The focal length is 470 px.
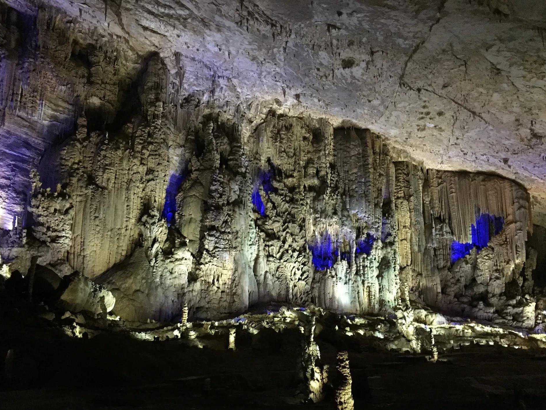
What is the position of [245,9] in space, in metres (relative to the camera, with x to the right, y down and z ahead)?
(-0.76, -5.46, 13.01)

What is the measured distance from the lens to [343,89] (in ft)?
55.9

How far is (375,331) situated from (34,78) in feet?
45.6

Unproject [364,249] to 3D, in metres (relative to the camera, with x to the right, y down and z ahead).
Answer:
(3.95, 1.91, 20.01)

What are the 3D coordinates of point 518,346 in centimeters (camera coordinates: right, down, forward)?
(999, 574, 1891)

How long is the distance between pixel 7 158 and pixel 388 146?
15628 mm

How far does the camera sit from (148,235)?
1540 cm

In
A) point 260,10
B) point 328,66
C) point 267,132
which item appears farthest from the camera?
point 267,132

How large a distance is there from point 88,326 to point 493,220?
21.1 metres

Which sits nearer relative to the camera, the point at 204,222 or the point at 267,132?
the point at 204,222

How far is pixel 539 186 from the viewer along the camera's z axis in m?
23.7

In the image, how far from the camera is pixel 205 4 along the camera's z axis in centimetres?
1306

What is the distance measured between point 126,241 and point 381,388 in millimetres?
9354

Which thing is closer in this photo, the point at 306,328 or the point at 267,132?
the point at 306,328

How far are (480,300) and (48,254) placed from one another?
19.6 m

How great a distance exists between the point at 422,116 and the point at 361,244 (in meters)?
5.84

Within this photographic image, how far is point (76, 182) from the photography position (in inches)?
574

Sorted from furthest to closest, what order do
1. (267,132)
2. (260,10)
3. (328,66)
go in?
(267,132)
(328,66)
(260,10)

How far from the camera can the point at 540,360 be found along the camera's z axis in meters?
13.1

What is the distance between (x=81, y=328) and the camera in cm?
984

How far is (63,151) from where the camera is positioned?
48.1 feet

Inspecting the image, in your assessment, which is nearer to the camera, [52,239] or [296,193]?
[52,239]

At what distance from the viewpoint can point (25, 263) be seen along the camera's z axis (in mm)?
12981
